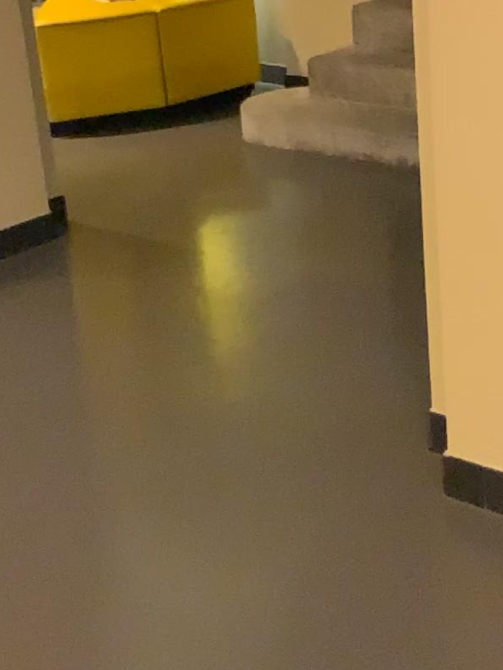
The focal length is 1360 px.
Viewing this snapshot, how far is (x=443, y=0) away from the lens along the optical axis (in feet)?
7.59

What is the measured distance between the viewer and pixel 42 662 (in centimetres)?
236

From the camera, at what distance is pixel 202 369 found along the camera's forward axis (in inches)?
135

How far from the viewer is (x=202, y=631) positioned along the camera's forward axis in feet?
7.89

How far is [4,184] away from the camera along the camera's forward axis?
4338 millimetres

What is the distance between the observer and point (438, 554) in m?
2.56

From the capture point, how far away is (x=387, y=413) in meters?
3.09

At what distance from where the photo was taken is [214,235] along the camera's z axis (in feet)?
14.4

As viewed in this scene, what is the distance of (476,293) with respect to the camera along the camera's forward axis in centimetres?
249
